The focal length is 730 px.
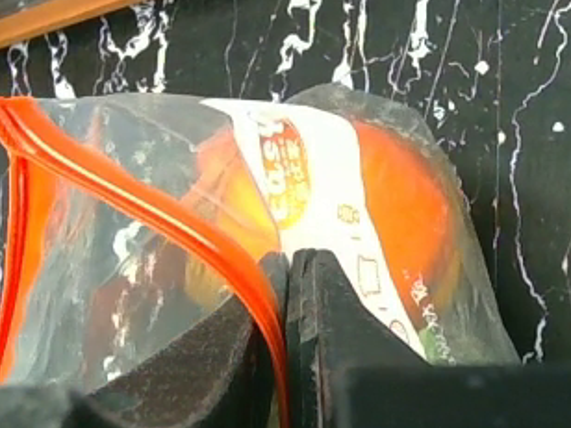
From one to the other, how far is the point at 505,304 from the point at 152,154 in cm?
20.5

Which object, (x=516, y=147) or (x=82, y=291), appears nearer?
(x=82, y=291)

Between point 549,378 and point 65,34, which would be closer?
point 549,378

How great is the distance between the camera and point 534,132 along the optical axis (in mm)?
324

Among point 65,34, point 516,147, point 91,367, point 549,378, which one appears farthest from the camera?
point 65,34

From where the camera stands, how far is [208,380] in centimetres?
8.2

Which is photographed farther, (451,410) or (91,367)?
(91,367)

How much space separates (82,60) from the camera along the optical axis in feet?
1.748

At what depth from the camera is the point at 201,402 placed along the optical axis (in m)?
0.073

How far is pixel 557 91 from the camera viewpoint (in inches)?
12.54

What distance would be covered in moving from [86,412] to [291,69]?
0.385 meters

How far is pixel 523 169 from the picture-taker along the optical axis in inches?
12.82

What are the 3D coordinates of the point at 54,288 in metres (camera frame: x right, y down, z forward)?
(-0.055, 0.018, 0.180)

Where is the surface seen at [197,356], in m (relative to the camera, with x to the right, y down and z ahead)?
(-0.011, 0.017, 0.091)

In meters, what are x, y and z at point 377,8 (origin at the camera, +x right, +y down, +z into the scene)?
(0.049, -0.109, 0.381)

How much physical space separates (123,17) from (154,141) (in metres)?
0.359

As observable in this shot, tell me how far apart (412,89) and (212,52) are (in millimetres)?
146

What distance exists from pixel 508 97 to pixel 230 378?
282 mm

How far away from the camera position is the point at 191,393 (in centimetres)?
7.7

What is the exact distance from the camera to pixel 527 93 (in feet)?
1.073

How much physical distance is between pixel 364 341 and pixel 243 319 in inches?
0.93

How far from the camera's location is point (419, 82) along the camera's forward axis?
1.187 feet

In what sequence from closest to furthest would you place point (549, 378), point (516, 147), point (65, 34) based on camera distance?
point (549, 378) → point (516, 147) → point (65, 34)
